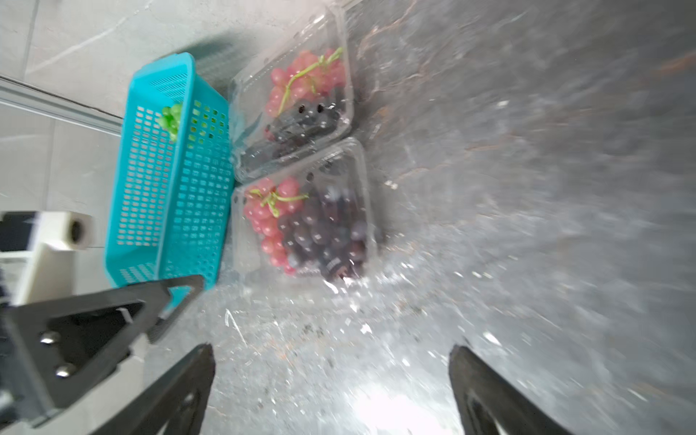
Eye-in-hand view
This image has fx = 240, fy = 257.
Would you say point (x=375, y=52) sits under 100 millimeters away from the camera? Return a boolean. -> False
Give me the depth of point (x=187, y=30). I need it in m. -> Roughly 0.367 meters.
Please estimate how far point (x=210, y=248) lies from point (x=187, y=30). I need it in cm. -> Somewhere around 30.9 centimeters.
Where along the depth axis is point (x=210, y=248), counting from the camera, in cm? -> I'd say 39.0 centimeters.
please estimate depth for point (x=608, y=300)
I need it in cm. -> It's 16.1 centimeters away.
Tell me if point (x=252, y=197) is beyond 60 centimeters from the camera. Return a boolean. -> False
